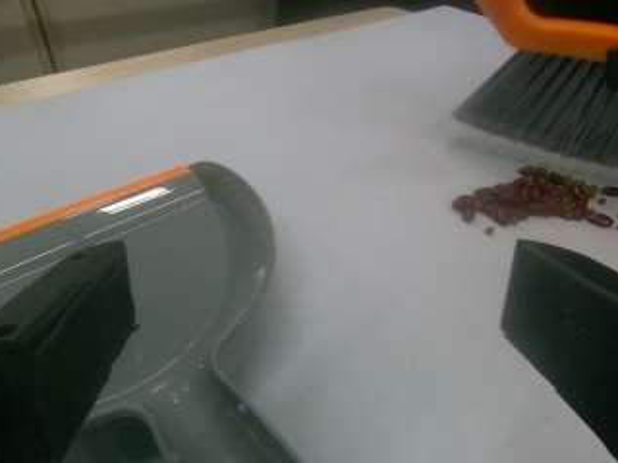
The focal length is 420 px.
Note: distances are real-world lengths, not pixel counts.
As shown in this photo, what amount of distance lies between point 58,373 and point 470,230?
232 mm

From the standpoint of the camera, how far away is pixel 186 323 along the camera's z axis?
18.4 cm

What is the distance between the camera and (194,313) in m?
0.189

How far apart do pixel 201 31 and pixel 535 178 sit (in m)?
1.531

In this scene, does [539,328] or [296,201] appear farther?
[296,201]

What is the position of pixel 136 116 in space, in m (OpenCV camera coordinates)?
(-0.137, -0.091, 0.321)

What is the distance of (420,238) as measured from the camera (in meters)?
0.243

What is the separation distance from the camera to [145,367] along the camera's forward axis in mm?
166

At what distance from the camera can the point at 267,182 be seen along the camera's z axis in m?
0.271

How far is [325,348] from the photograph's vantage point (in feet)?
0.601

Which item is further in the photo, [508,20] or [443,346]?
[508,20]

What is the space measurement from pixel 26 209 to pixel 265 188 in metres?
0.142

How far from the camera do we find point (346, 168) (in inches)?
11.40

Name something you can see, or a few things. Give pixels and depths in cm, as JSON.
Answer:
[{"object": "beans", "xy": [535, 197], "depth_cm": 27.6}]

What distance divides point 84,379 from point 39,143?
27.6 centimetres

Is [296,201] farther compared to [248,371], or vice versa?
[296,201]

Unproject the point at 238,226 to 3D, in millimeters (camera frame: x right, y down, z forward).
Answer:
(-38, -3, 222)

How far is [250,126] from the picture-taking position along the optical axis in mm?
323
